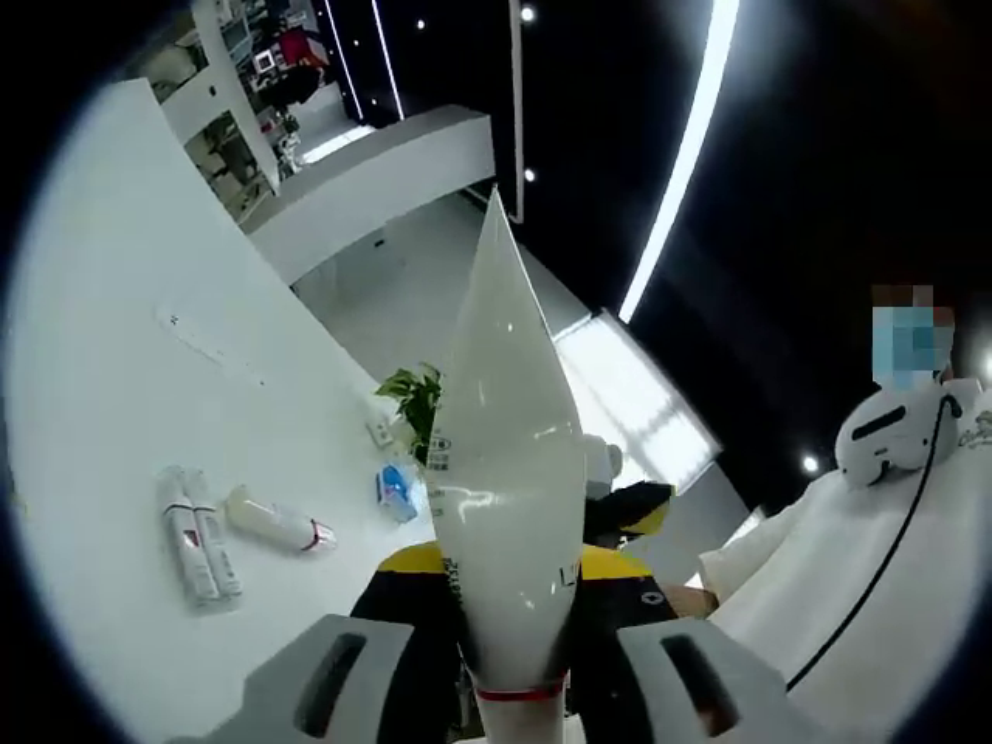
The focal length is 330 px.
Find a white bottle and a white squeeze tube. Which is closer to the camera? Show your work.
White bottle: at (287, 527), depth: about 29.3 cm
White squeeze tube: at (504, 458), depth: about 8.2 cm
Comparison: 8.2 < 29.3
Closer: white squeeze tube
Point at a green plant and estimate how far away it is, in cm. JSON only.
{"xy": [419, 394], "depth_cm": 106.2}
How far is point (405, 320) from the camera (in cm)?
285.0
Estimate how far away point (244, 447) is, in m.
0.33
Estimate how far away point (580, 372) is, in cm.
273.5
